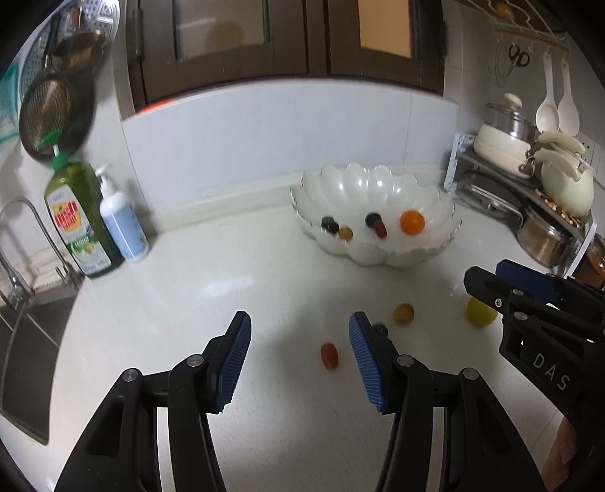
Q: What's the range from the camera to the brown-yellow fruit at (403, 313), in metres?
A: 0.247 metres
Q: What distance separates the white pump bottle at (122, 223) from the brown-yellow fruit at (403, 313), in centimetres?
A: 44.0 centimetres
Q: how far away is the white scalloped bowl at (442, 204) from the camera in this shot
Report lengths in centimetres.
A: 35.8 centimetres
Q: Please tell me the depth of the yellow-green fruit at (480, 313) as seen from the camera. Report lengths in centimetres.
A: 22.4 centimetres
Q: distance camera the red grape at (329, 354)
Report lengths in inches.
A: 8.8 inches
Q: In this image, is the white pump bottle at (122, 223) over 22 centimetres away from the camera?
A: Yep
